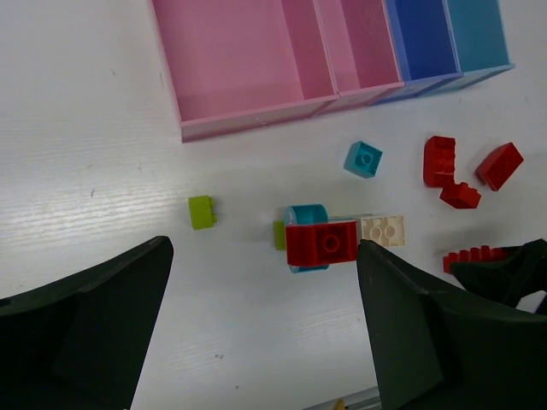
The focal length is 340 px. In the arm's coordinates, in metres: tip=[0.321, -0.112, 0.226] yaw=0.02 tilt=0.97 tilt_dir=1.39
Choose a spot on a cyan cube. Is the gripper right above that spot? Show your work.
Cyan cube: pixel (363, 158)
Where the gripper would land: (212, 234)
Gap right in the image ≈ 0.171 m
Gap up in the image ≈ 0.089 m
Image right, in the arm's axes = (cos(yaw), sin(yaw)) = (cos(0.02), sin(0.02)) = (1.000, 0.020)
Image up, in the arm's axes = (-sin(yaw), cos(yaw)) = (-0.020, 1.000)
Move = gap right × image right + gap up × image up = 0.171 × (1.000, 0.020) + 0.089 × (-0.020, 1.000) = (0.169, 0.092) m
New position = tip + move = (0.321, -0.112) + (0.169, 0.092) = (0.490, -0.020) m
Length of the move = √(0.169² + 0.092²) = 0.192 m
Lined up (within 0.02 m)? 0.192 ≥ 0.02, so no
